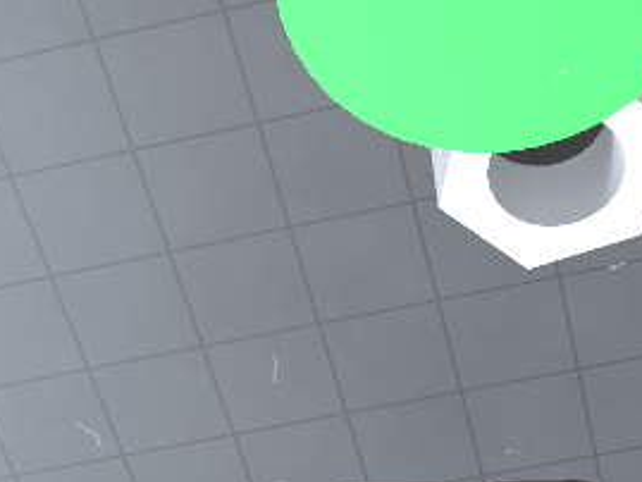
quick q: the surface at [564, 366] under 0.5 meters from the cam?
yes
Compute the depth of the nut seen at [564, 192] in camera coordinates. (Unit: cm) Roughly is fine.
33 centimeters
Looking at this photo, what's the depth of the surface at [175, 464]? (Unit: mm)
378 millimeters
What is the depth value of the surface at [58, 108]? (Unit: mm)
326 millimeters
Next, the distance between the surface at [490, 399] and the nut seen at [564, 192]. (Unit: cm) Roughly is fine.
6 centimeters
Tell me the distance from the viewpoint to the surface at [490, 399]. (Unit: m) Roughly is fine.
0.37 meters
